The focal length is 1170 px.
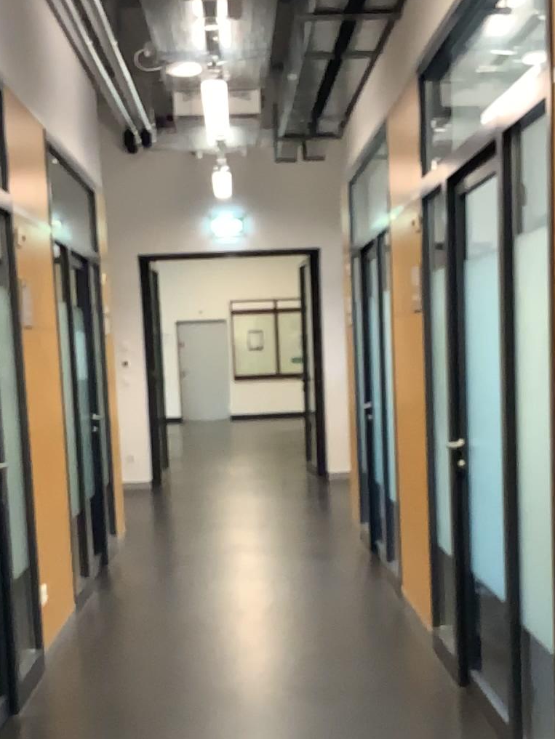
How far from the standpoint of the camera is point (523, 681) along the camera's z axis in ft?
13.4

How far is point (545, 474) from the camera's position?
3301 millimetres

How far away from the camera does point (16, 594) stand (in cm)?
489

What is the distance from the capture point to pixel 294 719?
4370 mm

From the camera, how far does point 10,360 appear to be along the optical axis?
196 inches

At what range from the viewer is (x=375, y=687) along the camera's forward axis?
4.75m

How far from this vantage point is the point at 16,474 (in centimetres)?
499
